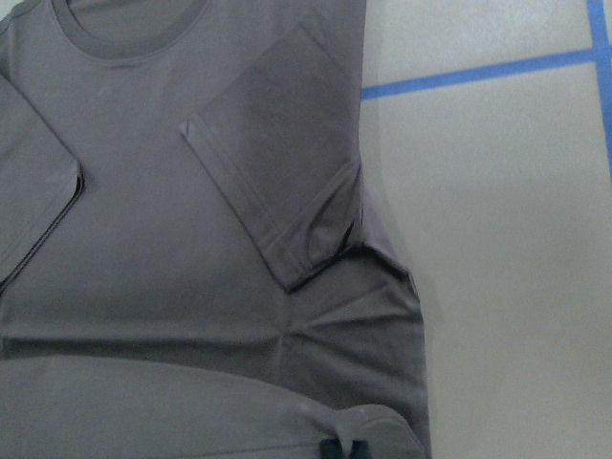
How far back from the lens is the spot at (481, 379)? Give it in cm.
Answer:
About 30.2 centimetres.
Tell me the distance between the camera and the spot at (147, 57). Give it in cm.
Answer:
Around 40.7 centimetres.
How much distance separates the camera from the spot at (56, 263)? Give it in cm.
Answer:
Roughly 40.1 centimetres from the viewpoint.
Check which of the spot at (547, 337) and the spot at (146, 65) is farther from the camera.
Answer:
The spot at (146, 65) is deeper.
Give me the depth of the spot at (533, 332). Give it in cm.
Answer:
Its depth is about 29.7 centimetres.
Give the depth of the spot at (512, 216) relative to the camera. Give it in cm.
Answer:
30.8 centimetres or so.
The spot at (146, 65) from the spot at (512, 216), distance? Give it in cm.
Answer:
Roughly 33.7 centimetres.
